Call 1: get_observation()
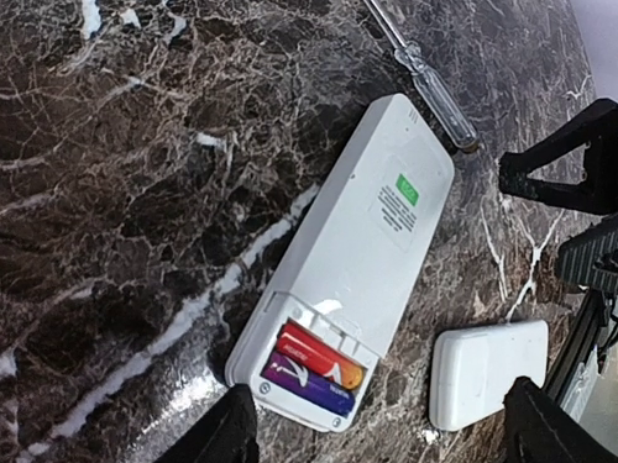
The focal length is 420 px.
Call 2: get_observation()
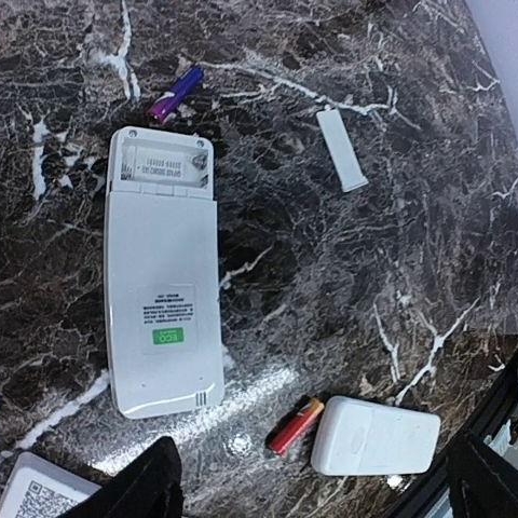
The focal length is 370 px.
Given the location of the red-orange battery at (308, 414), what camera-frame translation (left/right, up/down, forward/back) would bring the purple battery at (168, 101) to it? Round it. Right 7 cm, down 18 cm, forward 4 cm.
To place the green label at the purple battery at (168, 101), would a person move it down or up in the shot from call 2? Up.
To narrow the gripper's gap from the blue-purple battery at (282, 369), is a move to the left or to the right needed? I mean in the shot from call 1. Left.
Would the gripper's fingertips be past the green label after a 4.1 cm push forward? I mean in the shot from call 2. No.
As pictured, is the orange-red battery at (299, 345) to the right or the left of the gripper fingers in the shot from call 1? Left.
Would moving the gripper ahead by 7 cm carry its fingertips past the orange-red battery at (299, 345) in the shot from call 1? Yes.
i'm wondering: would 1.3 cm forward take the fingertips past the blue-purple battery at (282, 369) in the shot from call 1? No.
